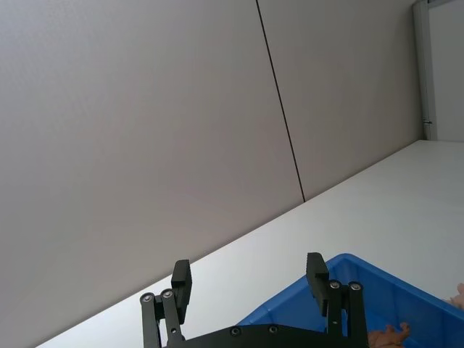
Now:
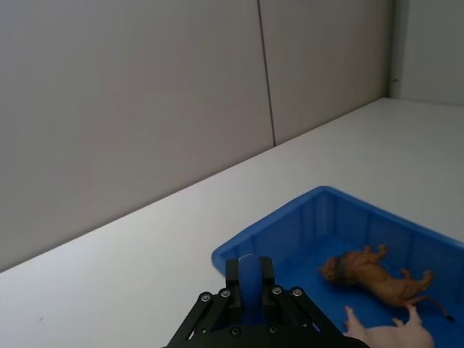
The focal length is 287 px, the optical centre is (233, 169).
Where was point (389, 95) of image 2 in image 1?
[426, 137]
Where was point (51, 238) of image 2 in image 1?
[91, 306]
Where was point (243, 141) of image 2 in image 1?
[270, 199]
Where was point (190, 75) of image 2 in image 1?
[213, 145]
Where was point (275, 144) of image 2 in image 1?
[304, 199]
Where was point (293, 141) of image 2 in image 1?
[322, 195]
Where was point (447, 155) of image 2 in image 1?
out of view
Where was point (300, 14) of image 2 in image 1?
[316, 75]
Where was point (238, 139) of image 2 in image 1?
[265, 198]
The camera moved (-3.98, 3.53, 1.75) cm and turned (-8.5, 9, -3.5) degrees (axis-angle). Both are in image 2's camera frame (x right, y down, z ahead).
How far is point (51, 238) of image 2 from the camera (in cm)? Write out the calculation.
Same point in image 1: (91, 306)
Lens distortion: small
Corrected for the turn = (91, 306) rotated by (8.5, -9, 3.5) degrees = (33, 257)
Shift in y = 257 - 238 = 19 px
Pixels from centre = 257 - 169 = 88 px
Depth = (focal length · move down - pixels from centre · move ahead) / shift = (287 · 3.53 - 88 · 1.75) / 19 = (1013.11 - 154) / 19 = 859.11 / 19 = 45.2 cm
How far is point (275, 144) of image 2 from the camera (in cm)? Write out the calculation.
Same point in image 1: (304, 199)
Lens distortion: small
Corrected for the turn = (304, 199) rotated by (8.5, -9, 3.5) degrees = (257, 159)
Shift in x = 257 - 275 = -18 px
Pixels from centre = 257 - 233 = 24 px
Depth = (focal length · move right - pixels from centre · move ahead) / shift = (287 · (-3.98) - 24 · 1.75) / (-18) = (-1142.26 - 42) / (-18) = -1184.26 / (-18) = 65.8 cm
